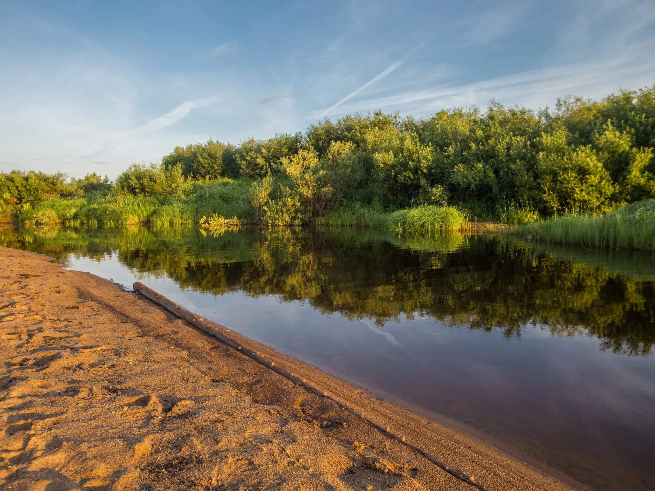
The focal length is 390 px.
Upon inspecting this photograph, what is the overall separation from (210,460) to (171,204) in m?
38.4

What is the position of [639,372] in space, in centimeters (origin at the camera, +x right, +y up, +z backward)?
(360, -147, -457)

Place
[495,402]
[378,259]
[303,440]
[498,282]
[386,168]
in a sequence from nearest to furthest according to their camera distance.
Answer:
[303,440]
[495,402]
[498,282]
[378,259]
[386,168]

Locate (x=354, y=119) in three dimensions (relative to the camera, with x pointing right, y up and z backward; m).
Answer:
(2.67, 12.83, -39.40)

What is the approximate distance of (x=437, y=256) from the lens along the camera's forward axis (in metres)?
13.2

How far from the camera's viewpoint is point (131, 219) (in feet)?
120

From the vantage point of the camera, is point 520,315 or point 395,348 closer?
point 395,348

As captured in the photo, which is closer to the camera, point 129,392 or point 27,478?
point 27,478

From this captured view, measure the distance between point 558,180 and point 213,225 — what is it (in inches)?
1000

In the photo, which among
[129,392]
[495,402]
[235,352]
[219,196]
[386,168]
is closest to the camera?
[129,392]

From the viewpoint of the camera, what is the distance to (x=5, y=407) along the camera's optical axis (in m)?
2.79

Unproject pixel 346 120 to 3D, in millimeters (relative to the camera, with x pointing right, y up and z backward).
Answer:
(1886, 12975, -40002)

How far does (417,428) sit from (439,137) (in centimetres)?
2717

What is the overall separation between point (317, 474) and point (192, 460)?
0.81m

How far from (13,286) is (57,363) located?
5.06 meters

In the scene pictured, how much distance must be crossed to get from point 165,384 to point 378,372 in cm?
242

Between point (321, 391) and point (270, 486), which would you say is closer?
point (270, 486)

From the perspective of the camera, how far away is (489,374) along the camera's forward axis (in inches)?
180

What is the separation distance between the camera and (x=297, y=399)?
3.63 meters

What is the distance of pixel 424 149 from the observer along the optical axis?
25.8 metres

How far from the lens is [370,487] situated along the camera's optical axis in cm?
236

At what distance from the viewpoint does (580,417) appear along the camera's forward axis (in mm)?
3724

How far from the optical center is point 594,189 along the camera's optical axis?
18558 millimetres
